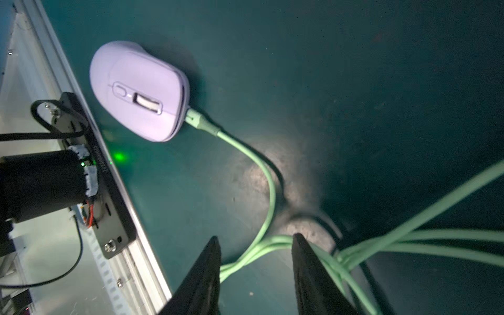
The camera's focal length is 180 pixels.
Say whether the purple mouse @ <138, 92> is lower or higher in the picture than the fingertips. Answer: higher
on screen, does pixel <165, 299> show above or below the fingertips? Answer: below
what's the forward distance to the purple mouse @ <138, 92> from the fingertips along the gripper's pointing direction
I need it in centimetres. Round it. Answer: 7
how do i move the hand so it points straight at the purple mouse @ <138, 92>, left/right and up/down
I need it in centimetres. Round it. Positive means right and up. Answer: [-8, 6]
